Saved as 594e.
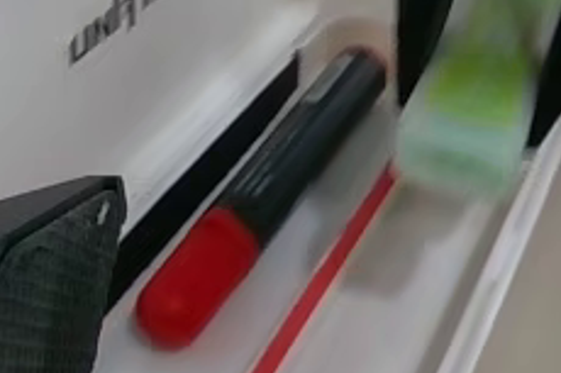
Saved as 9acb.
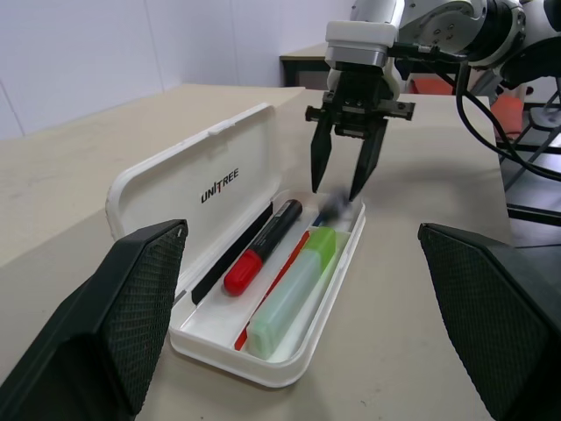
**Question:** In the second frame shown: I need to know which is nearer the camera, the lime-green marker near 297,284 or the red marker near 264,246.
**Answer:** the lime-green marker

